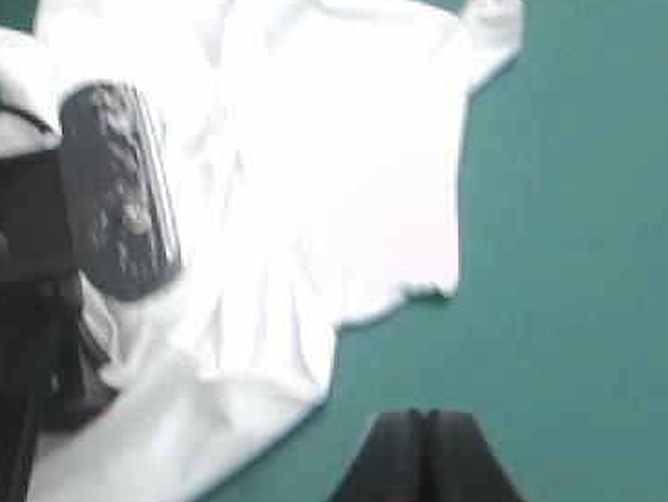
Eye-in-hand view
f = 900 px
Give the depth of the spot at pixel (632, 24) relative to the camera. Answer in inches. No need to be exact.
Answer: I'd say 20 in.
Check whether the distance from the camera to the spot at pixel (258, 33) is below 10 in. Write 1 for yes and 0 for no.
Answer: 0
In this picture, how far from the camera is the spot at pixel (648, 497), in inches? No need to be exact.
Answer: About 16 in.
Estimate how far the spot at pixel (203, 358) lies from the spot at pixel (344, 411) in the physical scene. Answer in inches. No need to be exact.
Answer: approx 3 in
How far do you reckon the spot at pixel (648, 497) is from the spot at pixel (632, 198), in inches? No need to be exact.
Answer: Roughly 6 in in a straight line.
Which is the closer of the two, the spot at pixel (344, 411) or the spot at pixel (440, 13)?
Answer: The spot at pixel (344, 411), it seems.
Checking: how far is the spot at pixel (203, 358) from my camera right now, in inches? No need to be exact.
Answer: Around 17 in.
